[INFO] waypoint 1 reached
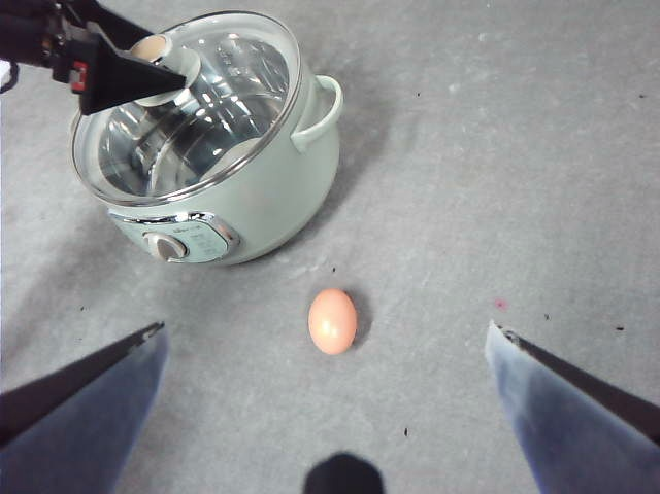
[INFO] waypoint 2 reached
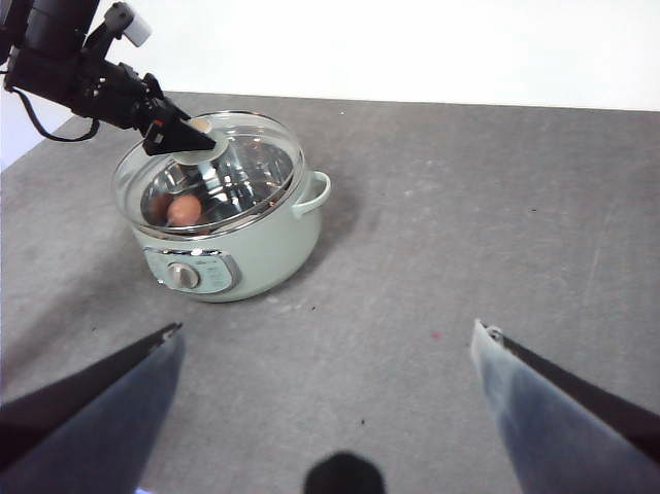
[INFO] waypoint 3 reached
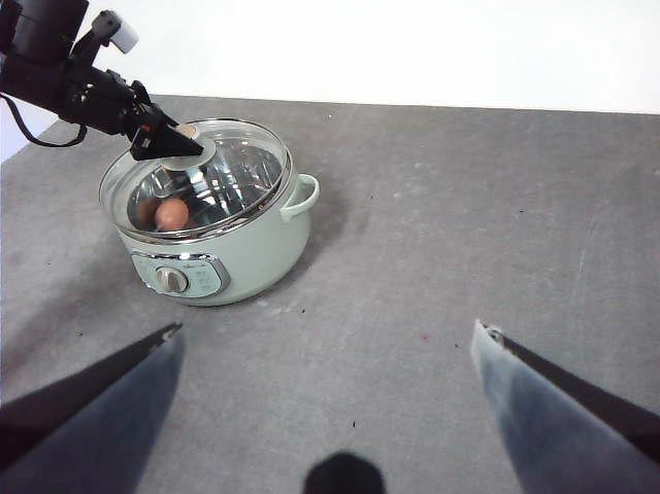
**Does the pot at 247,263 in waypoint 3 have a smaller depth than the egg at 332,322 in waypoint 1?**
Nope.

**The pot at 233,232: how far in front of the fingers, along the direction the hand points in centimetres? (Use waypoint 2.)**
37.8 cm.

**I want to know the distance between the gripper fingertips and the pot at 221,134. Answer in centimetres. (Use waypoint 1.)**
44.5 cm.

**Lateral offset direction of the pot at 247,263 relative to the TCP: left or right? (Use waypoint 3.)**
Left.

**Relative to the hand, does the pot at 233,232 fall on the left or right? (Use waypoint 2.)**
Left.

